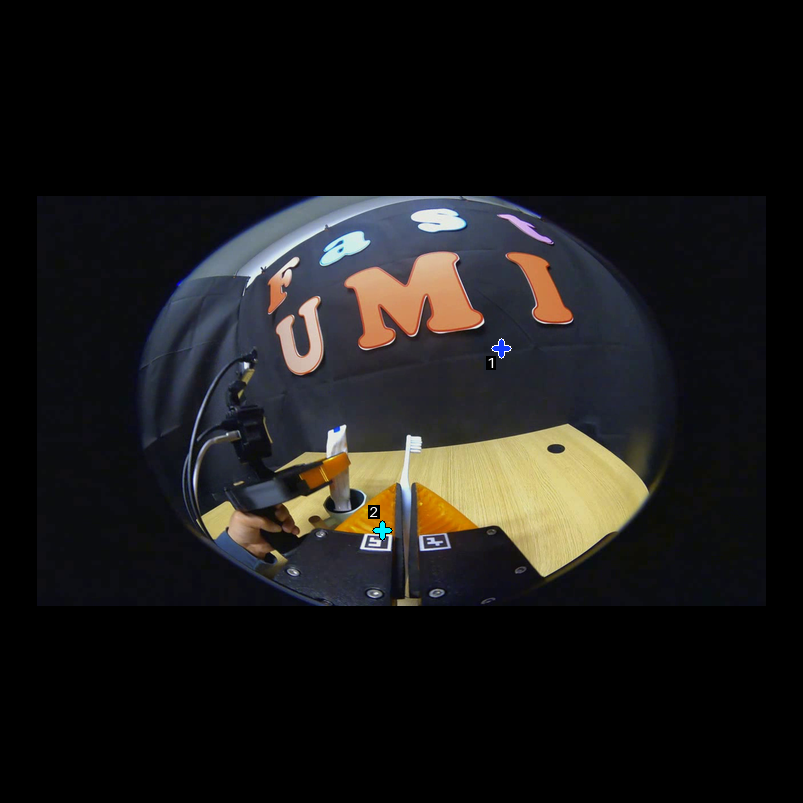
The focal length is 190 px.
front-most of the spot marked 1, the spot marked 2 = The spot marked 2
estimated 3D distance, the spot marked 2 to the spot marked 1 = 0.485 m
